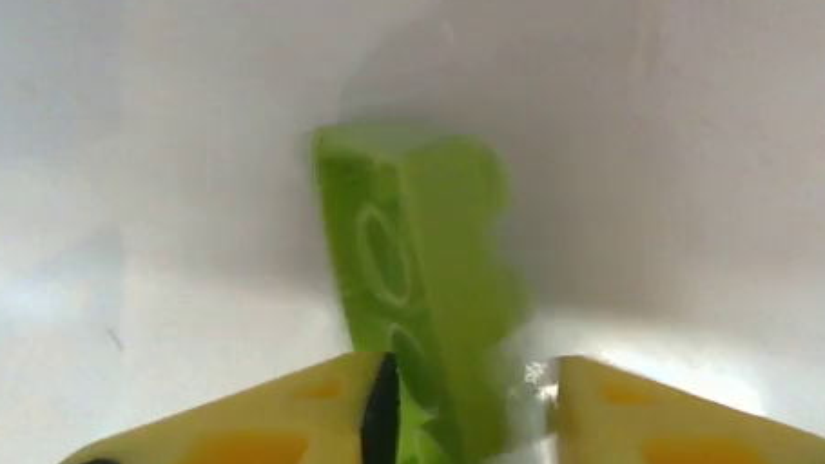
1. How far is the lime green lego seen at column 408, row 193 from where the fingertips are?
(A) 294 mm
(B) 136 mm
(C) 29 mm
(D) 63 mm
(C)
